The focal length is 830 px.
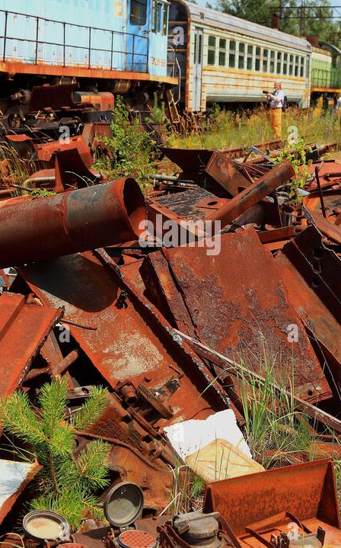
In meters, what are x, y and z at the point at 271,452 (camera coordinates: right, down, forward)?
(0.52, 0.91, 4.24)

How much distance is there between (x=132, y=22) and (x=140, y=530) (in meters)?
18.6

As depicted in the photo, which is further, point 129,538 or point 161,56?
point 161,56

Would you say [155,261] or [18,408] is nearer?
[18,408]

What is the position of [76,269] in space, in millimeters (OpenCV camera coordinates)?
(-525, -26, 4623)

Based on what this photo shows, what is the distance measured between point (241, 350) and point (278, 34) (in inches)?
1072

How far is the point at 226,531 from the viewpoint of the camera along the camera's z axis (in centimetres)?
304

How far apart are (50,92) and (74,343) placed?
1092 cm

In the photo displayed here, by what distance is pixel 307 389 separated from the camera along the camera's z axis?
4709 mm

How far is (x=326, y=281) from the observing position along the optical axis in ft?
17.3

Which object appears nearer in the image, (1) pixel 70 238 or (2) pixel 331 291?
(1) pixel 70 238

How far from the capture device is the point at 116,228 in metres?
4.19

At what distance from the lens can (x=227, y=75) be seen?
80.1 feet

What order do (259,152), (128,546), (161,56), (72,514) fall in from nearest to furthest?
(128,546) → (72,514) → (259,152) → (161,56)

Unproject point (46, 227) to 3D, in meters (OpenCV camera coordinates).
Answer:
(-0.64, -0.24, 4.26)

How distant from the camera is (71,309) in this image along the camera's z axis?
175 inches

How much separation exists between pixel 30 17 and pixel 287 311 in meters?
11.1

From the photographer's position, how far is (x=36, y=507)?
324cm

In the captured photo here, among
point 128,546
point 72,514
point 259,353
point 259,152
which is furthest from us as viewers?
point 259,152

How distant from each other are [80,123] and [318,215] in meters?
9.12

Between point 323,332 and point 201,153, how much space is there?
2.63m

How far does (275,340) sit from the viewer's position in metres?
4.83

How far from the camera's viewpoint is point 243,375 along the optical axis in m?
4.50
